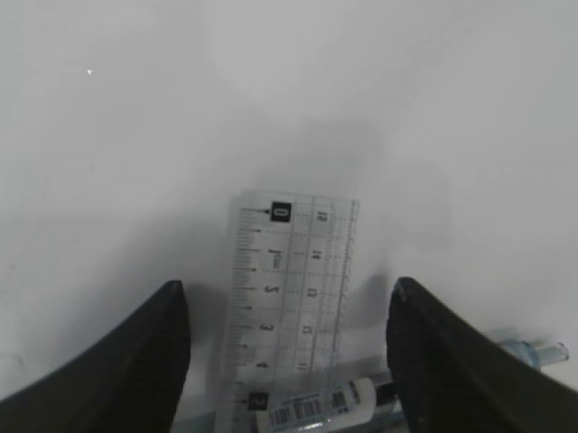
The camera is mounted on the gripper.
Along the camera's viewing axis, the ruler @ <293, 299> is 5 inches out.
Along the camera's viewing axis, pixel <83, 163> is 4 inches out.
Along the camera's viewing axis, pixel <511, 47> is 5 inches out.
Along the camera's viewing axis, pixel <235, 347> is 5 inches out.
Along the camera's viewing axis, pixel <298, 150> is 5 inches out.
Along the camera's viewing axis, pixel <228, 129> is 5 inches out.
